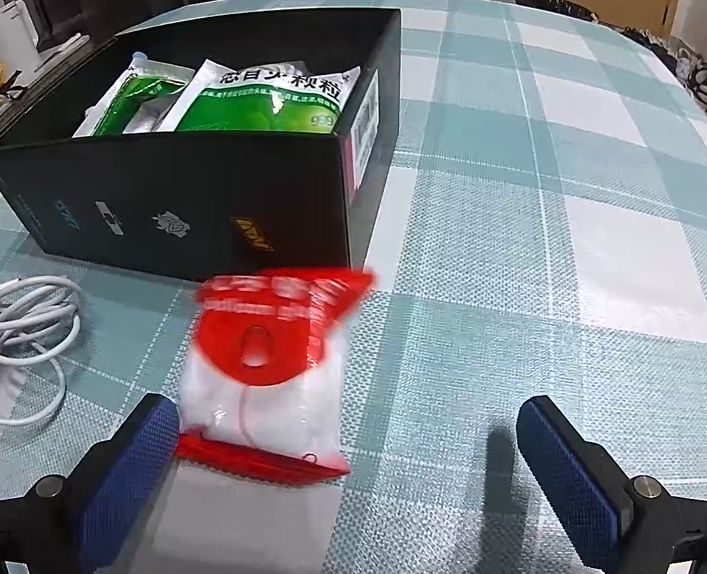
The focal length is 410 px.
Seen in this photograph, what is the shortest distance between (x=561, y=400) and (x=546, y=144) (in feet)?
0.51

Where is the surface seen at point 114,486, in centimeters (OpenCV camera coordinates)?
(-5.0, 4.2, 6.9)

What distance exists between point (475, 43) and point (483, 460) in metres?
0.33

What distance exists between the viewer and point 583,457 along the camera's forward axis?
7.6 centimetres

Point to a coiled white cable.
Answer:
(7, 331)

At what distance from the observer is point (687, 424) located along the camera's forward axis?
113 mm

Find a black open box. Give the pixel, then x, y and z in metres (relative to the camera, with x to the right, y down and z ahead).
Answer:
(207, 198), at (-0.045, -0.028, 0.120)

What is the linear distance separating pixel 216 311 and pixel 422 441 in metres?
0.08

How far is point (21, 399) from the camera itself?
0.431 feet

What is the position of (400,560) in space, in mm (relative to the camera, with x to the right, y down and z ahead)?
(14, 80, 101)

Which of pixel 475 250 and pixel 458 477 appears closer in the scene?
pixel 458 477

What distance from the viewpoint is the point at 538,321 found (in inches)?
5.73

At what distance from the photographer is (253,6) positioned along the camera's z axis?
418 mm

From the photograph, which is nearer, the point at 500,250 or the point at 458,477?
the point at 458,477

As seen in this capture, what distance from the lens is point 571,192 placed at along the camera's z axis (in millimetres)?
187

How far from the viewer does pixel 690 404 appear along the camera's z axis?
0.386 ft

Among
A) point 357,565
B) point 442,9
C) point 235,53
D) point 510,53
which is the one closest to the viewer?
point 357,565

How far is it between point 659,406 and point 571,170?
13.4 centimetres

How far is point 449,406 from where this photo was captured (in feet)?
0.42
